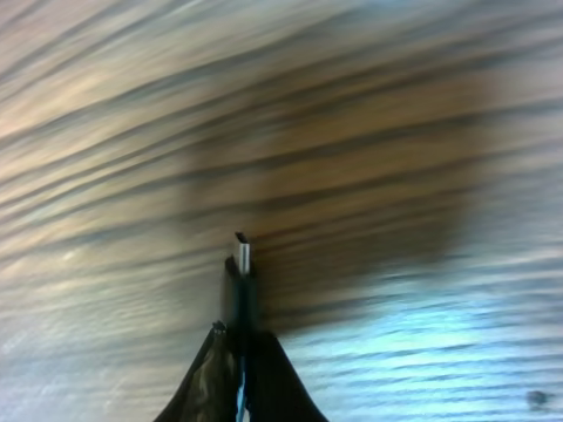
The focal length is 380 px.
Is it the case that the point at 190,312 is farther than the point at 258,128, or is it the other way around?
the point at 190,312

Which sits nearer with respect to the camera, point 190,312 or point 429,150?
point 429,150

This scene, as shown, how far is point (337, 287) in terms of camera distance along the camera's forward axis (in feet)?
0.32

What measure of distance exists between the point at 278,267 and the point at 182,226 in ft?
0.09

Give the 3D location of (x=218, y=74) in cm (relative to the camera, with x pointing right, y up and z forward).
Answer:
(-1.4, 3.0, 8.4)

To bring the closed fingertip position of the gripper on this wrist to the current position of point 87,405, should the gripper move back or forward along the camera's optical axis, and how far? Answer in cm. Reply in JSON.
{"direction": "forward", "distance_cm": 3.4}

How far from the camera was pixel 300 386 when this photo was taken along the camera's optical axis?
66 millimetres

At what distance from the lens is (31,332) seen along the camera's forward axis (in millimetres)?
122

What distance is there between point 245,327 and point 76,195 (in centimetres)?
5.8

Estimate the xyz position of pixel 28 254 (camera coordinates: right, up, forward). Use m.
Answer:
(-0.078, -0.014, 0.111)

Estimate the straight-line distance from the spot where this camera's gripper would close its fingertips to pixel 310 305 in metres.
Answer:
0.02

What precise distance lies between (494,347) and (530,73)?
0.06m

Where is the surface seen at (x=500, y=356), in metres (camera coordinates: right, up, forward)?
(0.053, -0.035, 0.096)

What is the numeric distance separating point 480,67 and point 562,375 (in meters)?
0.07

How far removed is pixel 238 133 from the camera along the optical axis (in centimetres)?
8.7

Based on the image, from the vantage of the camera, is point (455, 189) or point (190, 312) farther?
point (190, 312)

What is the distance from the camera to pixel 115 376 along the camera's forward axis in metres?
0.12

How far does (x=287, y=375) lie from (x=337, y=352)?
0.124 feet

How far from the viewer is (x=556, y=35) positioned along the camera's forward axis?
72mm

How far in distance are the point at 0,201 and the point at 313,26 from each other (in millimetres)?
100

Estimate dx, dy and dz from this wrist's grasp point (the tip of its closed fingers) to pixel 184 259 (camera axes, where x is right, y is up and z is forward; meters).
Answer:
(-0.019, 0.021, 0.007)

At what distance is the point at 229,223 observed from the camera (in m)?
0.10

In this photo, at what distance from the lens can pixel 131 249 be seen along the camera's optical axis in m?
0.10

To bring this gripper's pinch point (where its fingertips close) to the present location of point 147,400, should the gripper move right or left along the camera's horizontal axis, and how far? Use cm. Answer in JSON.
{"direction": "left", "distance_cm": 3.7}

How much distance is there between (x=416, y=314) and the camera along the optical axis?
9.6 cm
